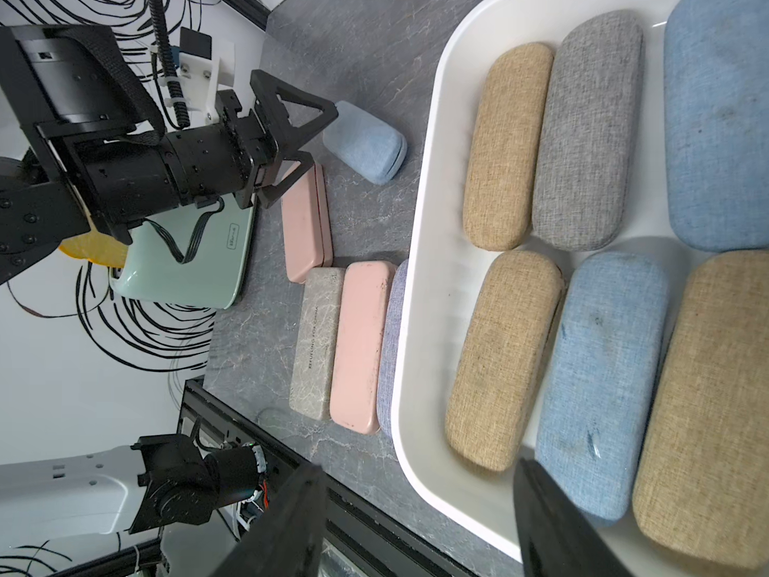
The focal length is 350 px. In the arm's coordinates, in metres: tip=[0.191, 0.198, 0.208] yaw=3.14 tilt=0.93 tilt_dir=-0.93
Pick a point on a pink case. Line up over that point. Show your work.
Pink case: pixel (371, 274)
Spot straight below the gripper: (585, 418)
Error right in the picture: about -0.199 m
Error up in the picture: about 0.117 m
Picture right, in the arm's axes = (cos(yaw), sin(yaw)) = (cos(3.14), sin(3.14)) = (-1.000, 0.002)
Picture up, in the arm's axes = (-sin(yaw), cos(yaw)) = (-0.002, -1.000)
Move = error right * picture right + error up * picture up = -0.199 * (-1.000, 0.002) + 0.117 * (-0.002, -1.000) = (0.199, -0.117) m
New position = tip + move = (0.191, 0.198) + (0.199, -0.117) = (0.390, 0.081) m
Distance to move = sqrt(0.199^2 + (-0.117)^2) = 0.231 m
Lined up before the move (within 0.02 m)? 0.231 >= 0.02, so no
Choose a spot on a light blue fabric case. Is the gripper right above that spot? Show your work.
Light blue fabric case: pixel (604, 361)
Spot straight below the gripper: (585, 418)
Error right in the picture: about 0.014 m
Error up in the picture: about 0.032 m
Picture right, in the arm's axes = (cos(yaw), sin(yaw)) = (cos(3.14), sin(3.14)) = (-1.000, 0.002)
Picture up, in the arm's axes = (-sin(yaw), cos(yaw)) = (-0.002, -1.000)
Move = error right * picture right + error up * picture up = 0.014 * (-1.000, 0.002) + 0.032 * (-0.002, -1.000) = (-0.014, -0.032) m
New position = tip + move = (0.191, 0.198) + (-0.014, -0.032) = (0.177, 0.166) m
Distance to move = sqrt((-0.014)^2 + (-0.032)^2) = 0.035 m
Lined up (within 0.02 m)? 0.035 >= 0.02, so no
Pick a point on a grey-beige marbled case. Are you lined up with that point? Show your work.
Grey-beige marbled case: pixel (322, 287)
Spot straight below the gripper: (585, 418)
Error right in the picture: about -0.276 m
Error up in the picture: about 0.113 m
Picture right, in the arm's axes = (cos(yaw), sin(yaw)) = (cos(3.14), sin(3.14)) = (-1.000, 0.002)
Picture up, in the arm's axes = (-sin(yaw), cos(yaw)) = (-0.002, -1.000)
Move = error right * picture right + error up * picture up = -0.276 * (-1.000, 0.002) + 0.113 * (-0.002, -1.000) = (0.276, -0.114) m
New position = tip + move = (0.191, 0.198) + (0.276, -0.114) = (0.467, 0.084) m
Distance to move = sqrt(0.276^2 + (-0.114)^2) = 0.299 m
Lined up (within 0.02 m)? 0.299 >= 0.02, so no
